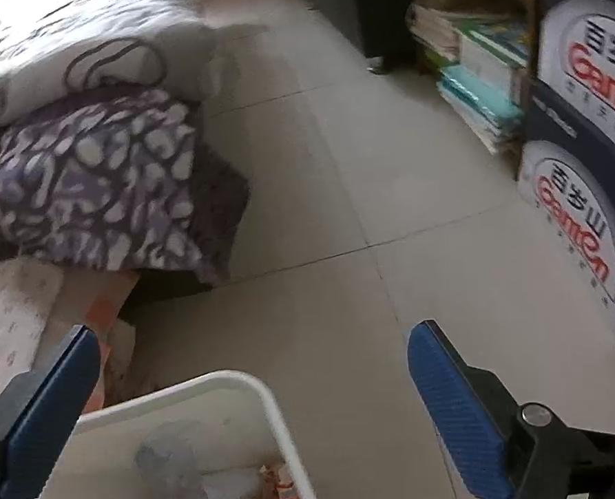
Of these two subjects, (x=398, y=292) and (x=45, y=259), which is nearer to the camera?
(x=45, y=259)

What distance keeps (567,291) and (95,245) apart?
70.2cm

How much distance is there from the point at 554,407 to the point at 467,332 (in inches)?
7.04

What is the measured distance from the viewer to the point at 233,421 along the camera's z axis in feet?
1.196

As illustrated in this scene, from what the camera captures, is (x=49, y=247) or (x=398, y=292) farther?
(x=398, y=292)

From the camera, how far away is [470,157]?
2.746 ft

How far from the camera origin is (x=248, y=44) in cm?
145.6

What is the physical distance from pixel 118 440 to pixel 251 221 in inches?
21.52

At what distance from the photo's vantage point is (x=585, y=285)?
0.588 metres

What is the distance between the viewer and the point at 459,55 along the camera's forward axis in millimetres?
799

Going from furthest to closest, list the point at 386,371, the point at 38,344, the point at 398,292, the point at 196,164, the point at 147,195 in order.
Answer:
the point at 398,292, the point at 386,371, the point at 196,164, the point at 147,195, the point at 38,344

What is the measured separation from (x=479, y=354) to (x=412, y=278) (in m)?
0.170

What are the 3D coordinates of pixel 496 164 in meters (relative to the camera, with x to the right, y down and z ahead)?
(0.397, -0.167, 0.808)

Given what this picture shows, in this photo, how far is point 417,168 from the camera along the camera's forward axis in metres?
0.840

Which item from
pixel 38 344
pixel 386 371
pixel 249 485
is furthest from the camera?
pixel 386 371

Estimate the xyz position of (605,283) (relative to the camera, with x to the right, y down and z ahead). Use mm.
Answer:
(460, 62, 534)

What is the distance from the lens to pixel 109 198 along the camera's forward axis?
46.9 cm

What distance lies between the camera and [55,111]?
506mm

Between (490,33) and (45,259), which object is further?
(490,33)

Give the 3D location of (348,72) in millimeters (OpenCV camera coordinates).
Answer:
(130, -510, 1159)

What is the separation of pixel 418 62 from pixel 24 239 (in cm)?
104.2

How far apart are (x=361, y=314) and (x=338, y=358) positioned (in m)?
0.081

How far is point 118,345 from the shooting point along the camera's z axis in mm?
563
